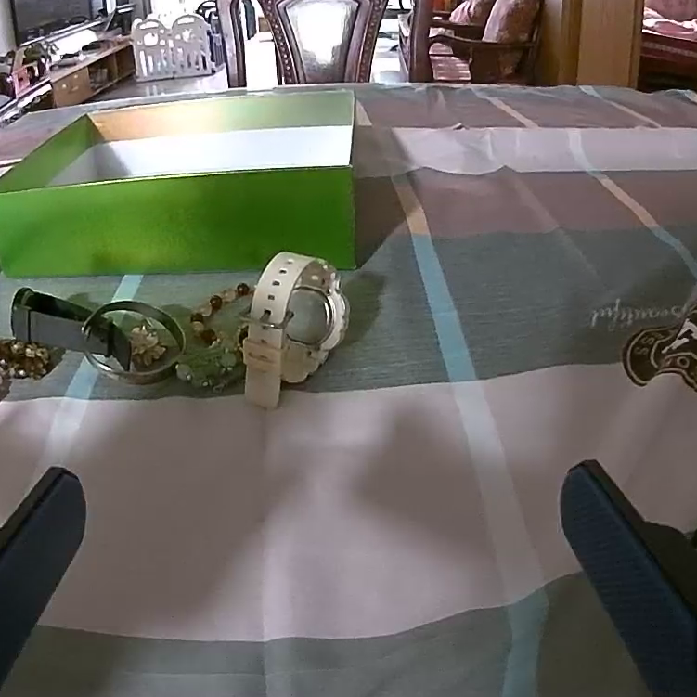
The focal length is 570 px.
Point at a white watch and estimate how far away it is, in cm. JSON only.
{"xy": [275, 350], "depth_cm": 26.5}
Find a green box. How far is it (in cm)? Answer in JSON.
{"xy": [233, 178], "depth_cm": 34.3}
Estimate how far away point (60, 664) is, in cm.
16.5
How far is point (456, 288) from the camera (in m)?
0.358
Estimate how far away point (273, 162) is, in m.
0.532
